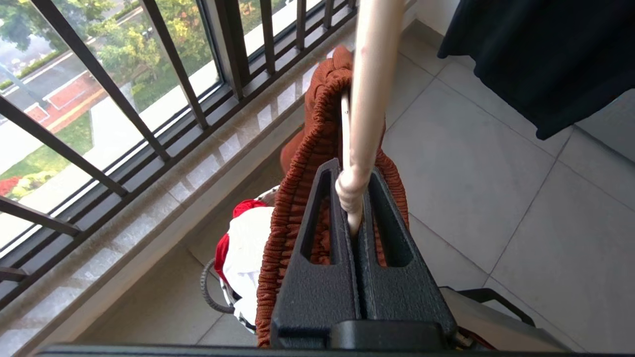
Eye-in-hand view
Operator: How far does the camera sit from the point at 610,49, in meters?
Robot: 0.566 meters
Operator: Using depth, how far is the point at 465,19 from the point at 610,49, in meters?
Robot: 0.267 meters
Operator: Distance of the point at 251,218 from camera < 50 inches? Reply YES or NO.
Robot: YES
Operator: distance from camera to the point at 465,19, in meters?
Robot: 0.701 meters
